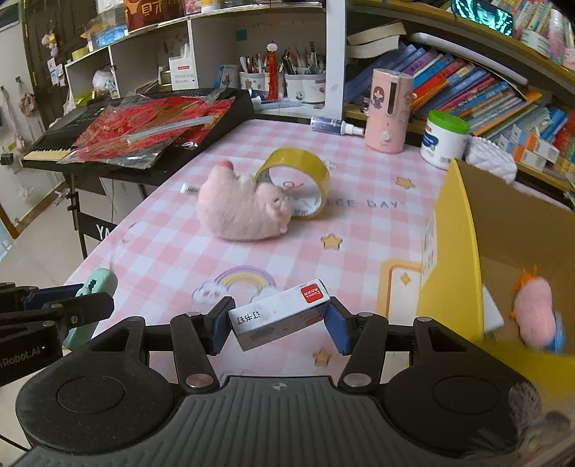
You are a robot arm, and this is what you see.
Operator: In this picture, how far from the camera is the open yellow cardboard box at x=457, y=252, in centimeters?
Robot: About 17.6 cm from the camera.
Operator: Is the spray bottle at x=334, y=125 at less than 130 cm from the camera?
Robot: yep
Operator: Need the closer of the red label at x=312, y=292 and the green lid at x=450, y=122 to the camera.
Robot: The red label is closer to the camera.
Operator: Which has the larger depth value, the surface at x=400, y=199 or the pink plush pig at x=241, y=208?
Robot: Probably the surface at x=400, y=199.
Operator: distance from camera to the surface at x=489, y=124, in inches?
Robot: The surface at x=489, y=124 sits about 18.8 in away.
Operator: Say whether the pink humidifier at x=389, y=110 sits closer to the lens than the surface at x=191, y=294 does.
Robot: nope
